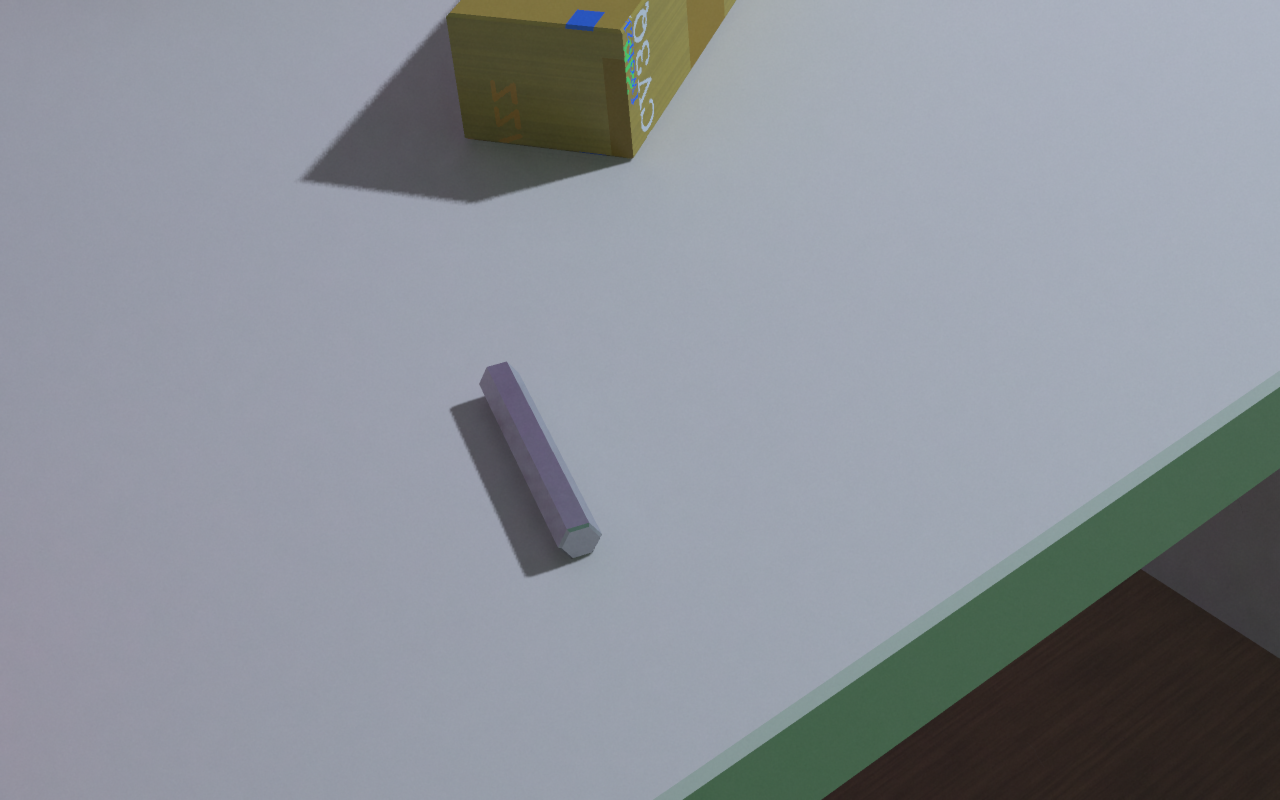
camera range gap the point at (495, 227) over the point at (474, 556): 9.1 centimetres.
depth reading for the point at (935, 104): 47.9 centimetres.
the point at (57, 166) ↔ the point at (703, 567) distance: 23.6 centimetres.
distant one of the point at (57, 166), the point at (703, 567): The point at (57, 166).
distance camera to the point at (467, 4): 46.3 centimetres.
